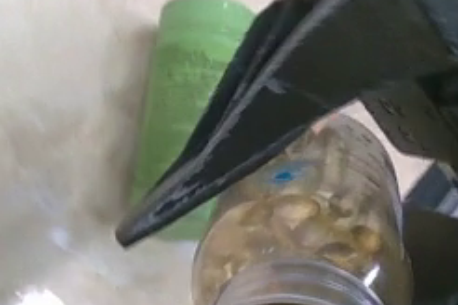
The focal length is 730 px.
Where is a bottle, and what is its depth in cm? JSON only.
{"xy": [302, 270], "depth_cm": 13.9}
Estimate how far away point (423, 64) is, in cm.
12.7
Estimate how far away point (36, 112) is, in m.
0.31
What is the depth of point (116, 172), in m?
0.33
